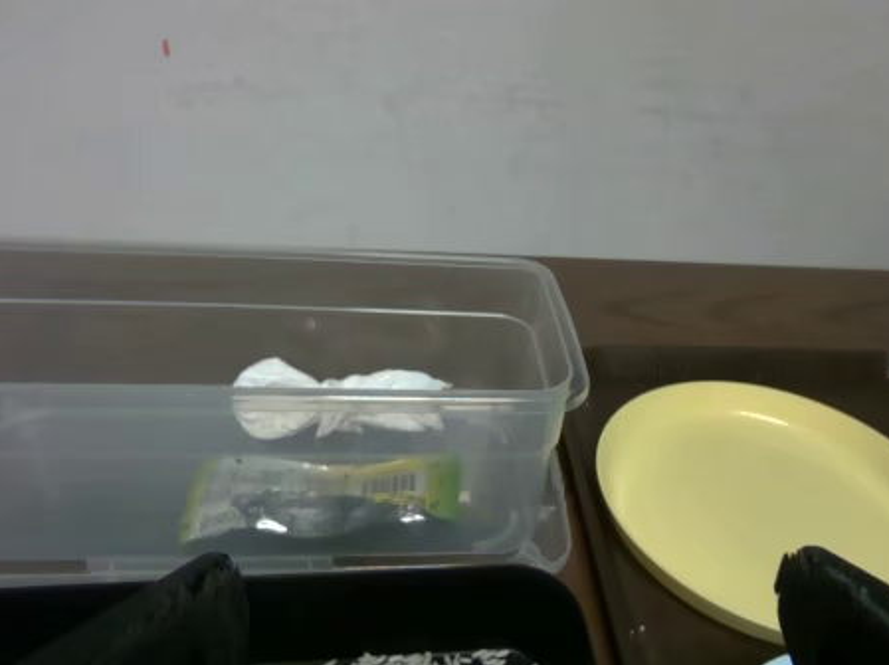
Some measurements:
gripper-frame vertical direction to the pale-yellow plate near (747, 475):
down
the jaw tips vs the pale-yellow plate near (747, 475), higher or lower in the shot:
lower
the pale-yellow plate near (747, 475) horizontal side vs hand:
right
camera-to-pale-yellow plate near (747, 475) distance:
0.361 meters
